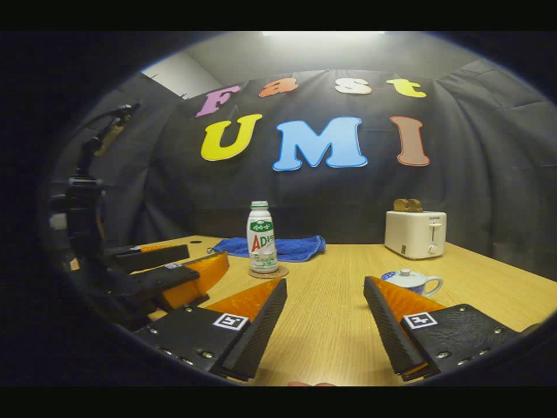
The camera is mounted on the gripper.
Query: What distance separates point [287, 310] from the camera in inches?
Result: 8.6
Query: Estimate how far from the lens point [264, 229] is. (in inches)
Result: 15.5
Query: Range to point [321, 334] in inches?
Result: 5.9
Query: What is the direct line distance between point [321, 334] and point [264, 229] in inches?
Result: 11.0
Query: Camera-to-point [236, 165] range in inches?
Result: 30.5
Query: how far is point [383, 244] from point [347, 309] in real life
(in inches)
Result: 19.7
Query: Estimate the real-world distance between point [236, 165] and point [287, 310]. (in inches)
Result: 28.1
